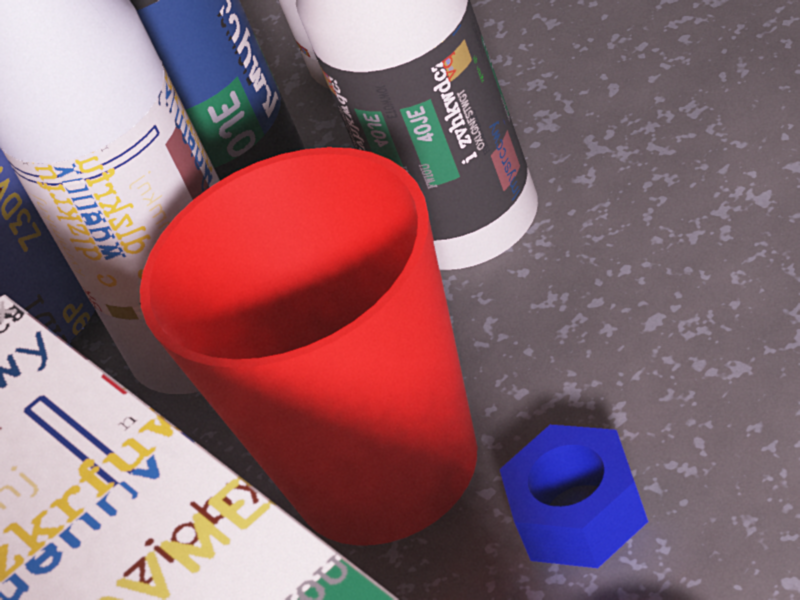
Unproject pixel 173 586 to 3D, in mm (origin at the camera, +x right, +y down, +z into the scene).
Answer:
(-51, 64, 462)

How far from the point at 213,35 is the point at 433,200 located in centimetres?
9.8

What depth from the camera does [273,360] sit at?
1.915 ft

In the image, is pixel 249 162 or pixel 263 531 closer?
pixel 263 531

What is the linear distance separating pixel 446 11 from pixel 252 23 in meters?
0.228

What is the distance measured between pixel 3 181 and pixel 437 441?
0.192 metres

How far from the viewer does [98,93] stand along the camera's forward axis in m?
0.648

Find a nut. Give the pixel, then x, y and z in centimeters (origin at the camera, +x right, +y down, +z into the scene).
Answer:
[584, 520], at (5.5, 6.6, 61.8)

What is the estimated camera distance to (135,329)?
717mm

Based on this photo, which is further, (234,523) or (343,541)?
(343,541)

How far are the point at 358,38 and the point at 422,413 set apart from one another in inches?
5.06

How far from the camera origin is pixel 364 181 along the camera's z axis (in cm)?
64.1

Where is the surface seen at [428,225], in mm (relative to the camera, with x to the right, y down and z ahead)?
(8, -22, 606)

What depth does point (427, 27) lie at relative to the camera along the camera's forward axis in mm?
671

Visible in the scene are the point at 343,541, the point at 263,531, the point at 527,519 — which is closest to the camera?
the point at 263,531

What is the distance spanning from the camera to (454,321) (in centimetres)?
72.3

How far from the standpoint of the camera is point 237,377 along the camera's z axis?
591mm

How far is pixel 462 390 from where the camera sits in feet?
2.140
